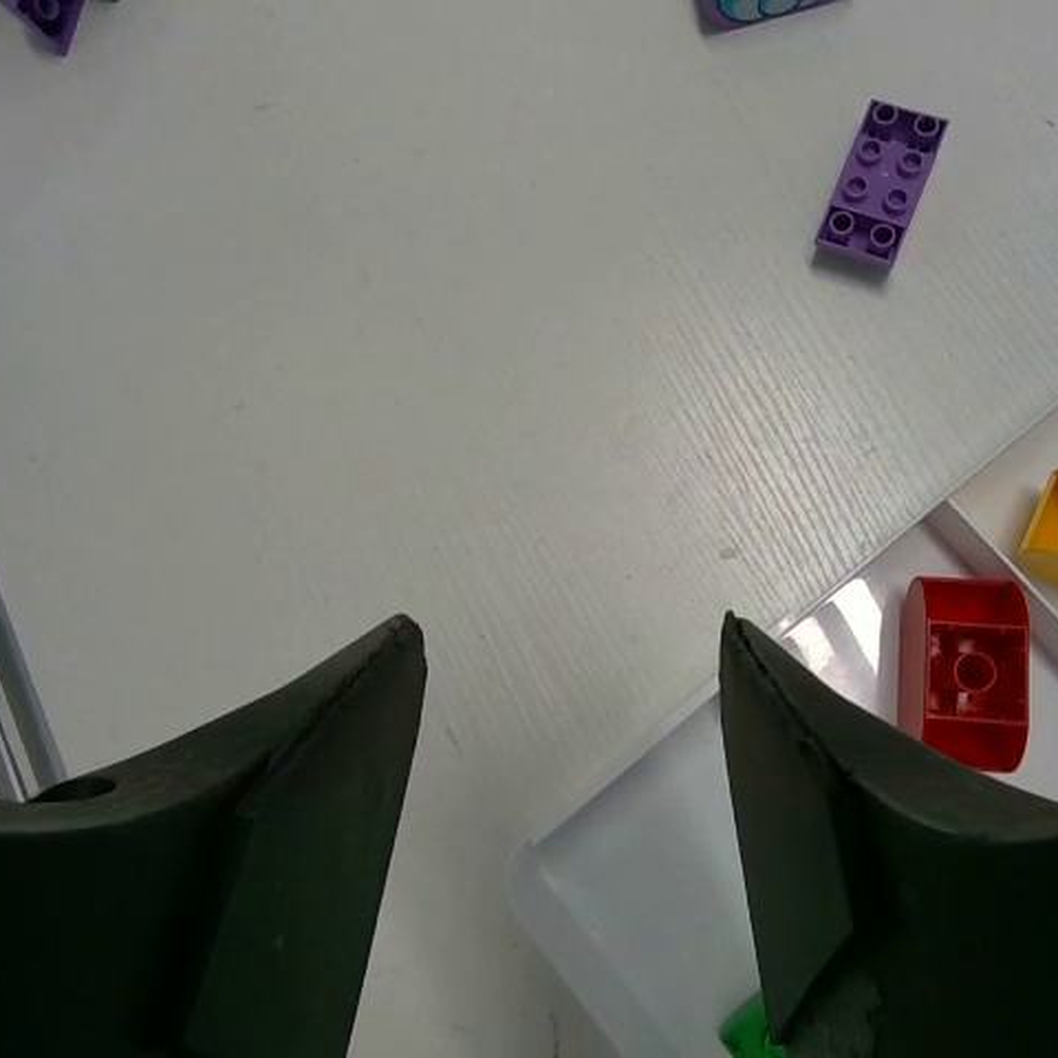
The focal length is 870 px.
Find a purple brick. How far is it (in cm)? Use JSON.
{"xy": [893, 155], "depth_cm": 33.0}
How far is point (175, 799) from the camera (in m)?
0.072
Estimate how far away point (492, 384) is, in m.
0.359
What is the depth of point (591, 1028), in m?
0.314
